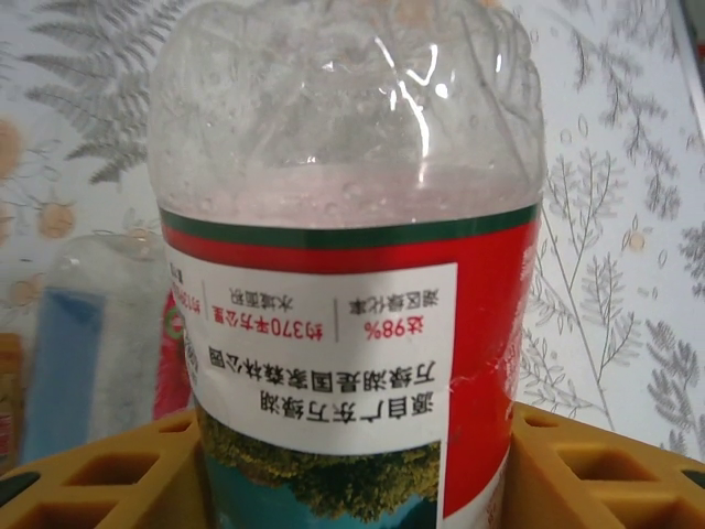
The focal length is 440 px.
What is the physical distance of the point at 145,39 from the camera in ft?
0.773

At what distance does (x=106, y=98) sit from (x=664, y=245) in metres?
0.295

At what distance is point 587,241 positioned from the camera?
0.690 ft

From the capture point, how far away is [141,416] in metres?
0.199

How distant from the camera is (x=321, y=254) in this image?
0.154ft

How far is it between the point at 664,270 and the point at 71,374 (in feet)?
0.941

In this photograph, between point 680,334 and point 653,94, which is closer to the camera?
point 680,334

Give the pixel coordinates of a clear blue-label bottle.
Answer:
[71, 352]

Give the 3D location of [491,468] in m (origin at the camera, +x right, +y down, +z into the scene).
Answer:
(0.021, 0.030, 0.063)

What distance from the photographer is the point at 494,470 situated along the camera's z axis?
6.4cm

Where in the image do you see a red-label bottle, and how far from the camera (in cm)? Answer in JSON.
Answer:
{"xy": [353, 276], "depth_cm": 4.7}

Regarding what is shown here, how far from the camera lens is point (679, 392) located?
0.645 ft

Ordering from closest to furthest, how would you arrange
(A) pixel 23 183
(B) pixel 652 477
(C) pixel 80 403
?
(B) pixel 652 477 → (C) pixel 80 403 → (A) pixel 23 183

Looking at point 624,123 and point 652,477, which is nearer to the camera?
point 652,477

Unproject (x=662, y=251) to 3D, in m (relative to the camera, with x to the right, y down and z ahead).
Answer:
(0.153, -0.006, 0.209)

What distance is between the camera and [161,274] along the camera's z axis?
21.1cm

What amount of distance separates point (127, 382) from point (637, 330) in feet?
0.789

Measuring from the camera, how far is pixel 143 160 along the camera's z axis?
0.223 meters

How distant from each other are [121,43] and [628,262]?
11.31 inches
